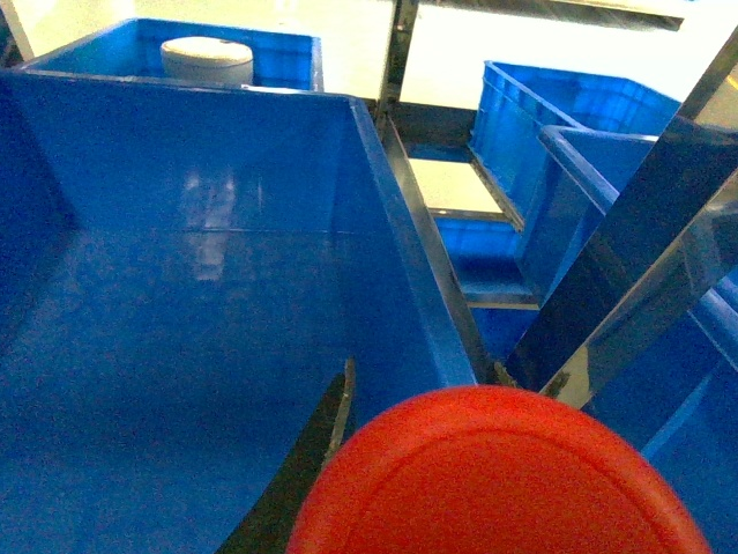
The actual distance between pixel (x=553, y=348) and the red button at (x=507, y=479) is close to 20 centimetres.
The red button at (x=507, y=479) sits 6 centimetres from the camera.
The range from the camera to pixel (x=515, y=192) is 76 centimetres.
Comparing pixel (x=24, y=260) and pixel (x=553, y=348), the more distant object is pixel (x=24, y=260).
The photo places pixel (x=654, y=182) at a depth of 18 centimetres.
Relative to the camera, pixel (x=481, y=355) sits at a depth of 38 centimetres.
